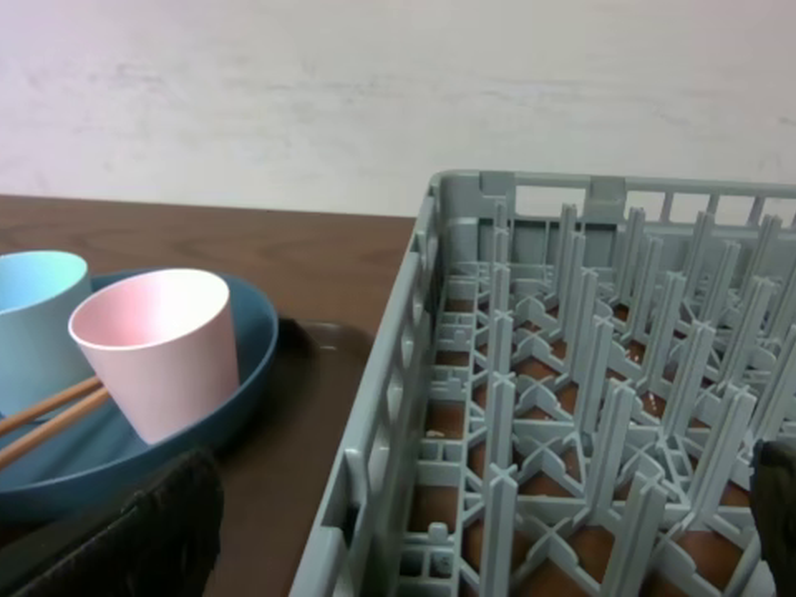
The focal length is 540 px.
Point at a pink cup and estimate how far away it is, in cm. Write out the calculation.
Location: (153, 324)
Endpoints: (128, 279), (214, 408)
Span in the image = sqrt((214 - 128)^2 + (408 - 279)^2) = 155 px
Real span ≈ 8.9 cm
Distance from the camera = focal length * real span / span in the image = 540 * 8.9 / 155 = 31.0 cm
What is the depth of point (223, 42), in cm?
53.2
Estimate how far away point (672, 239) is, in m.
0.432
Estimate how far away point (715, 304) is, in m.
0.406
